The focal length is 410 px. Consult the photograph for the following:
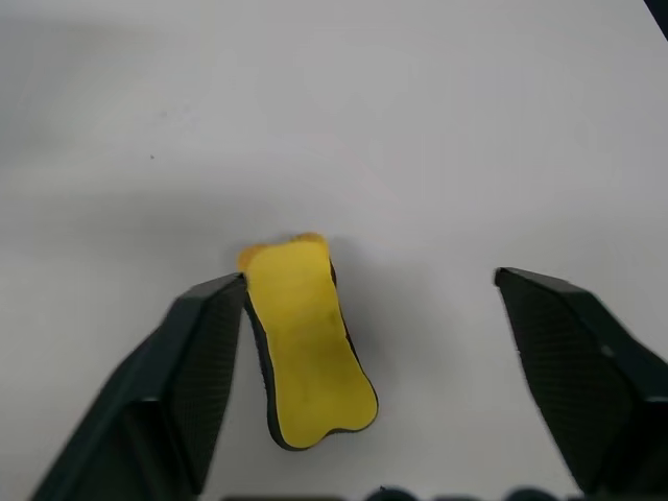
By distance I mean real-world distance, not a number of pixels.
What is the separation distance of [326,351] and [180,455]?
0.084 metres

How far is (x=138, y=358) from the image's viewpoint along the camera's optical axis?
0.065 meters

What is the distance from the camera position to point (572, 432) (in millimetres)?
74

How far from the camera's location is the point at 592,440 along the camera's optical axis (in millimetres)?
69

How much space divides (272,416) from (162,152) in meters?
0.125

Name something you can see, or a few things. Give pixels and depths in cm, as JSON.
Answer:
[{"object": "eraser", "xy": [306, 339], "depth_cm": 14.7}]

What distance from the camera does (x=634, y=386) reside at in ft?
0.200

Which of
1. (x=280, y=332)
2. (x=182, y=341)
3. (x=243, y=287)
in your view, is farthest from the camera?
(x=280, y=332)

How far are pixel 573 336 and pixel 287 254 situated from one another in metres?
0.103

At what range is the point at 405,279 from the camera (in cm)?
17.9

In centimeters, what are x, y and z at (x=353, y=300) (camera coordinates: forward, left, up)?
(17.4, -1.0, -2.1)

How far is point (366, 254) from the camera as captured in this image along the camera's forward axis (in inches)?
7.20

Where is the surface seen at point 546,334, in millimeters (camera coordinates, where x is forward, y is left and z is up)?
(82, -43, -17)

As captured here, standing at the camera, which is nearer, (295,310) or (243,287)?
(243,287)

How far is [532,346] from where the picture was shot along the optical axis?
0.087 m

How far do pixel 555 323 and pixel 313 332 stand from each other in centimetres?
8.7

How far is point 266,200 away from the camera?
0.186m
